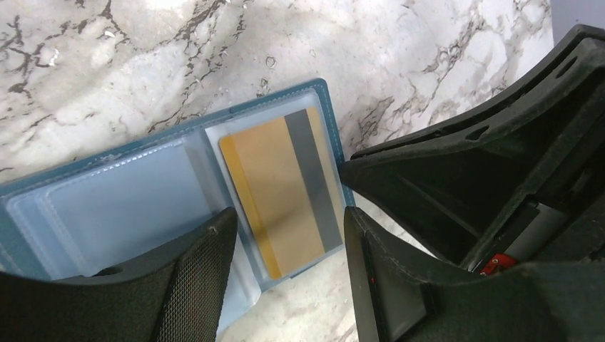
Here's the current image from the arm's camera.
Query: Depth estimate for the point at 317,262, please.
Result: 19.8 cm.
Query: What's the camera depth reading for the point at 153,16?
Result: 12.9 cm.
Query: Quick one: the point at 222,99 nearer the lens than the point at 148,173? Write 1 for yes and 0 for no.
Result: 0
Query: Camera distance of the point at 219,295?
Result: 11.5 cm.
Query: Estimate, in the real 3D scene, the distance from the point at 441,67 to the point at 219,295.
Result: 23.9 cm.
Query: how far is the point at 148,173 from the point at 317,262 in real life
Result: 11.8 cm.
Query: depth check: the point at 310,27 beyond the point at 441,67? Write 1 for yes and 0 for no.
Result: 0
